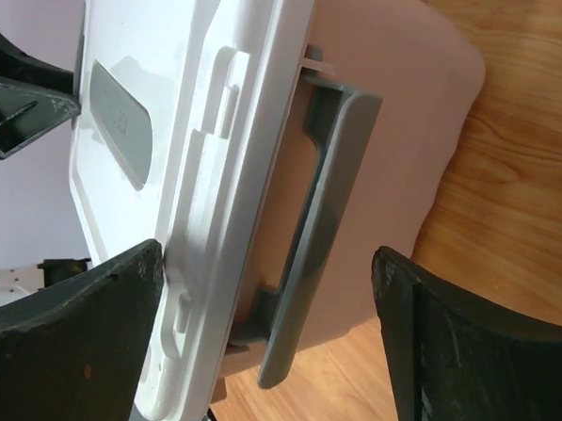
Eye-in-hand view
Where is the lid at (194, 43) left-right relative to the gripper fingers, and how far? Left by 2.3 cm.
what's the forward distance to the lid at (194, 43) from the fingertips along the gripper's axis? 4.2 cm.
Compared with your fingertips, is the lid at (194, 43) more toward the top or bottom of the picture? Top.
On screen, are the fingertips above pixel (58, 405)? Yes.
